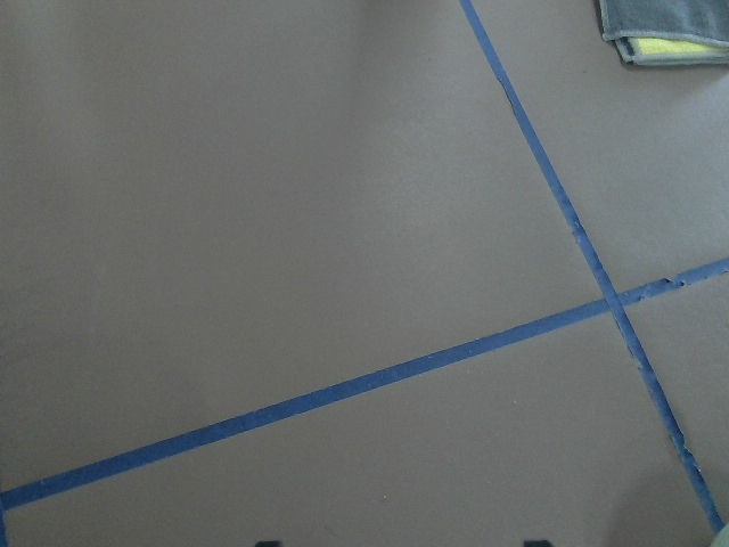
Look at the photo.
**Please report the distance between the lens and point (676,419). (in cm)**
Somewhere near 35.1 cm.

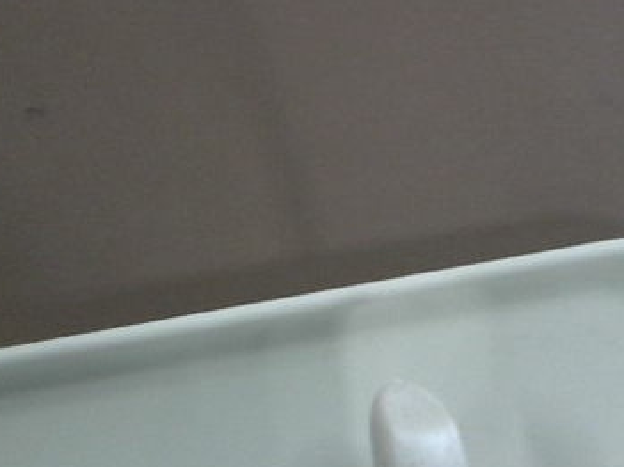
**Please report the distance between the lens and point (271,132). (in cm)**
Somewhere near 18.7 cm.

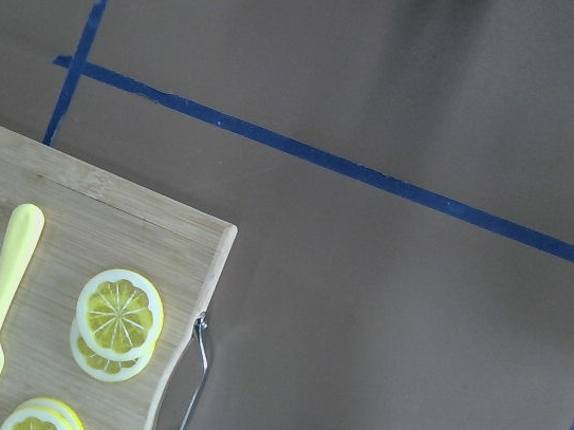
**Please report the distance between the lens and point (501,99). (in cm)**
Somewhere near 30.4 cm.

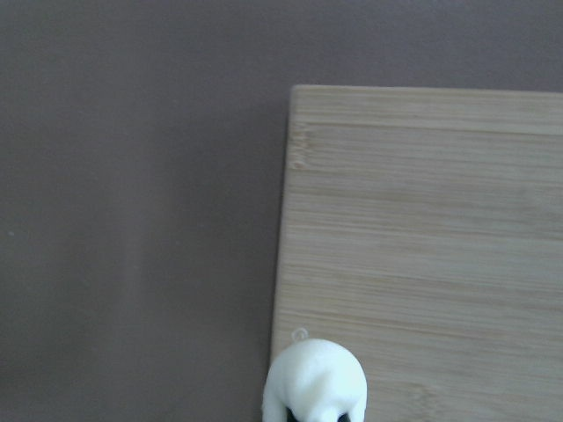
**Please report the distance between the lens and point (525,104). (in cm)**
Somewhere near 18.5 cm.

